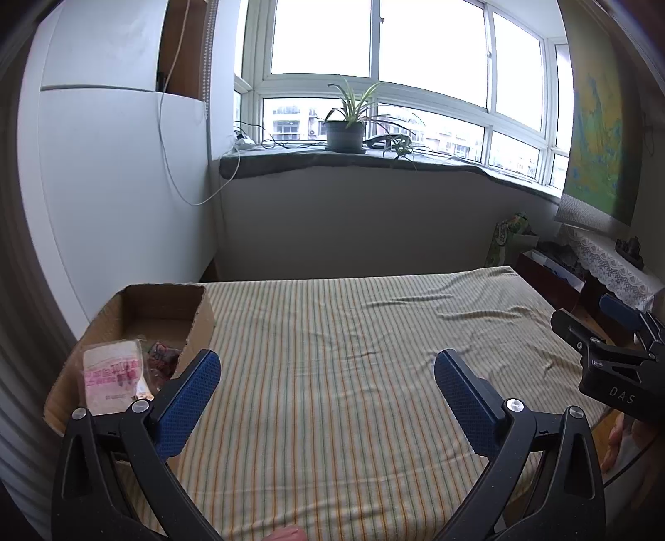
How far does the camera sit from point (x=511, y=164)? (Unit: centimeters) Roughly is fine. Roughly 149 cm
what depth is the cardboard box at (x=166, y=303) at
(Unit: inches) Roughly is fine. Roughly 13 in
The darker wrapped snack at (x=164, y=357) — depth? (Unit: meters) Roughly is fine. Roughly 0.24 m
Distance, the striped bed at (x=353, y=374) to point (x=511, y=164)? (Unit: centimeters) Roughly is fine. Roughly 212 cm
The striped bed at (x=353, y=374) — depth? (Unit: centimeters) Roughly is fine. Roughly 29 cm
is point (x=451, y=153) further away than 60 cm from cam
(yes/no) Yes
